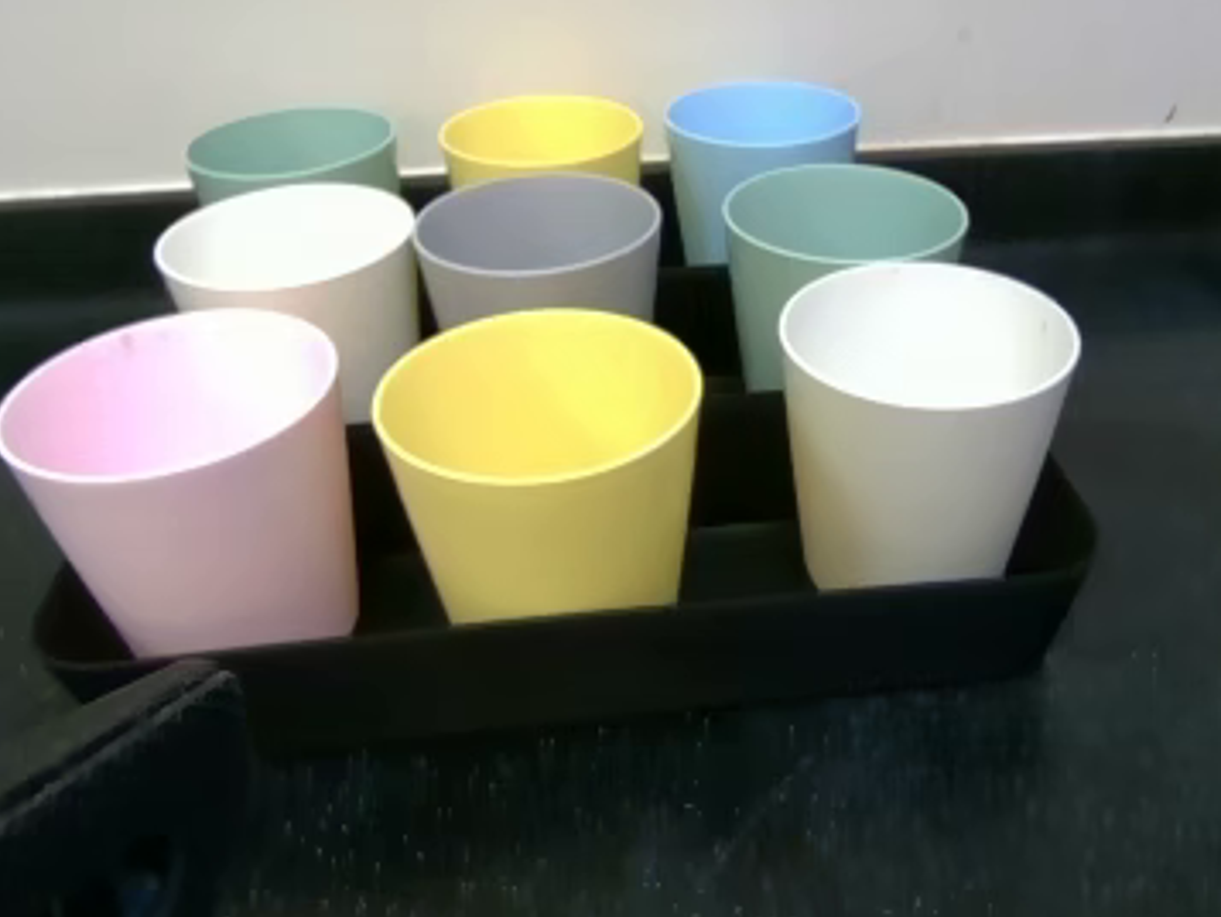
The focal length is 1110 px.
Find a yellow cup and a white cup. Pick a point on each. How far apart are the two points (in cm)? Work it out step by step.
Yellow cup: pixel (538, 408), depth ≈ 30.1 cm
White cup: pixel (931, 347), depth ≈ 30.5 cm
Gap in the image plane ≈ 10.9 cm
Depth gap = 30.5 − 30.1 = 0.4 cm
Total distance = √(gap in the image plane² + depth gap²) = √(10.9² + 0.4²) = 10.9 cm
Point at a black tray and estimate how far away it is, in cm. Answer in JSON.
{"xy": [757, 638], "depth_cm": 27.0}
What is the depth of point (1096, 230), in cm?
51.2
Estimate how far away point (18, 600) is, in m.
0.329
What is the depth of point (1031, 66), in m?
0.479
